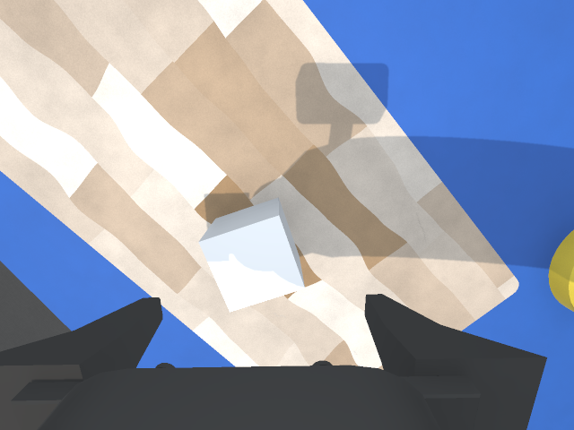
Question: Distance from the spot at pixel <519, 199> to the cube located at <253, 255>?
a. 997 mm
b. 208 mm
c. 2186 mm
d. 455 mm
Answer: b.

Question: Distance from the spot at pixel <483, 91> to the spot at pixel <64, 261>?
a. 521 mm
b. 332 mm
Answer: b.

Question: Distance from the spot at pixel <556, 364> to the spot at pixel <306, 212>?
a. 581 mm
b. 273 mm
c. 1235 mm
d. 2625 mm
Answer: b.

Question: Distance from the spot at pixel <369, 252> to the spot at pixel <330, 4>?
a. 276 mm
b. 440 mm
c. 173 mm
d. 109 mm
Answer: c.

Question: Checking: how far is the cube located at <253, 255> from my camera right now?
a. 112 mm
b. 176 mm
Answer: b.

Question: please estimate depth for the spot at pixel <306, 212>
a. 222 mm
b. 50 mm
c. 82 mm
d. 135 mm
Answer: a.

